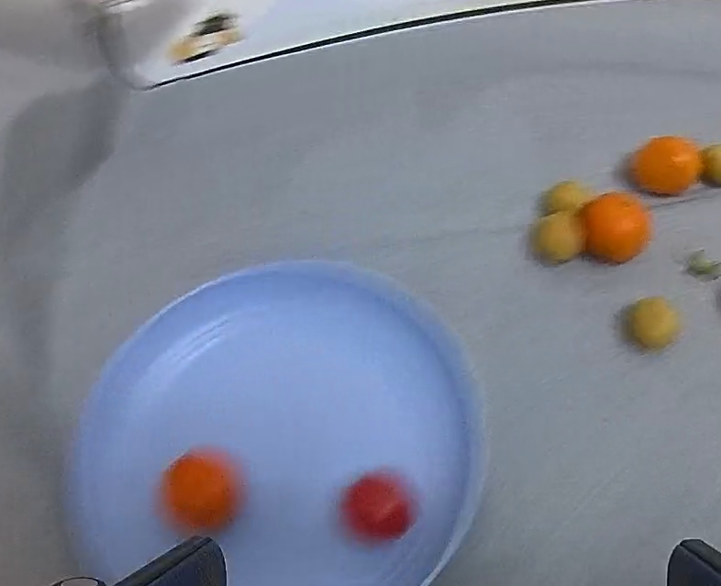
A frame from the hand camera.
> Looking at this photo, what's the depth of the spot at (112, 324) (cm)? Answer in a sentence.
The spot at (112, 324) sits about 37.6 centimetres away.
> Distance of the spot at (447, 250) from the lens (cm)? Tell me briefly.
Estimated at 37.7 centimetres.
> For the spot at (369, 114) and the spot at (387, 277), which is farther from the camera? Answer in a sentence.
It's the spot at (369, 114).
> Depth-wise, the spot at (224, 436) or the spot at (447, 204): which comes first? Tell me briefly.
The spot at (224, 436), it seems.
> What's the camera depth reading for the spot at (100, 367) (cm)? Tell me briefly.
Around 35.7 centimetres.
